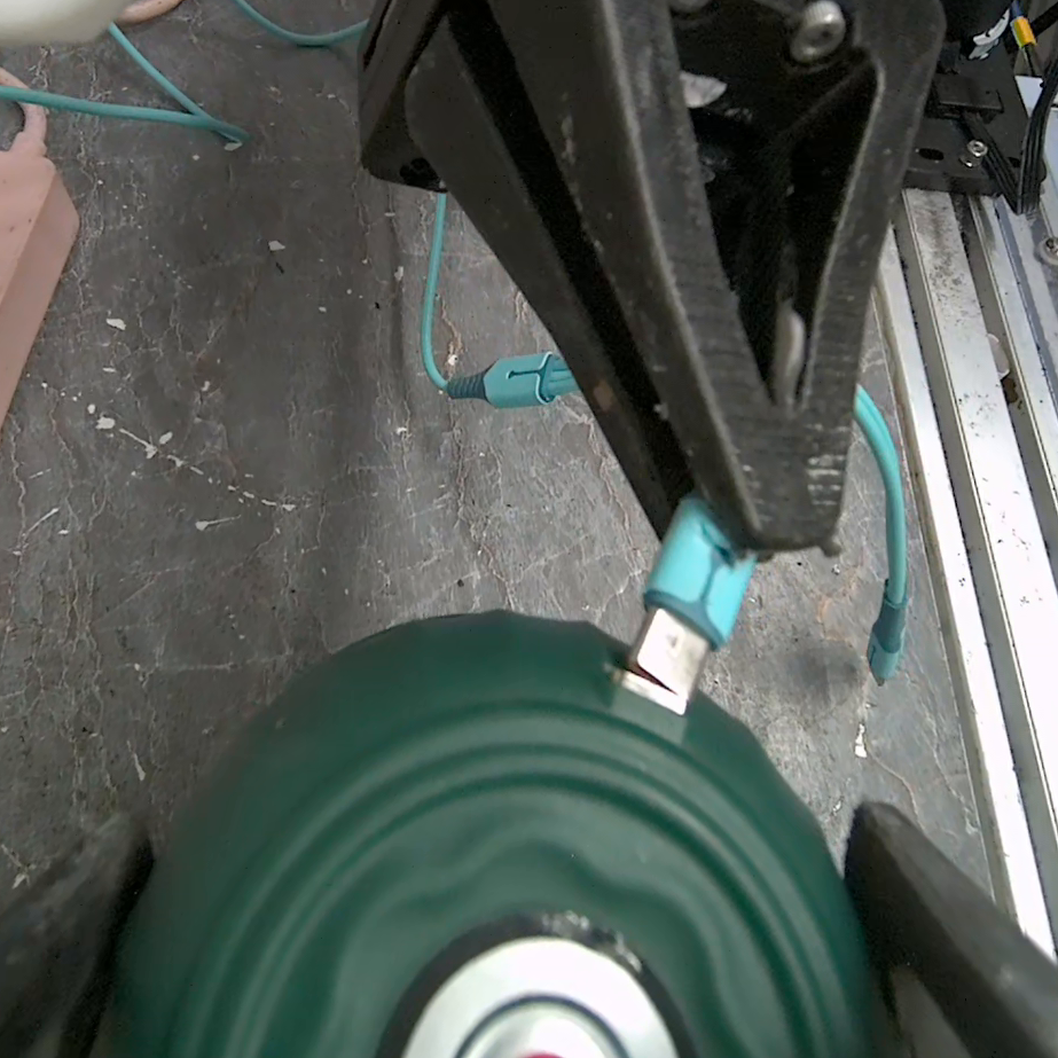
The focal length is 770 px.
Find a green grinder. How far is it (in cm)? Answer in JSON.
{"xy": [496, 915], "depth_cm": 6.7}
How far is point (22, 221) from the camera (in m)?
0.250
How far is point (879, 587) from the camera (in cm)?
25.4
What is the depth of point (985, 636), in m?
0.252
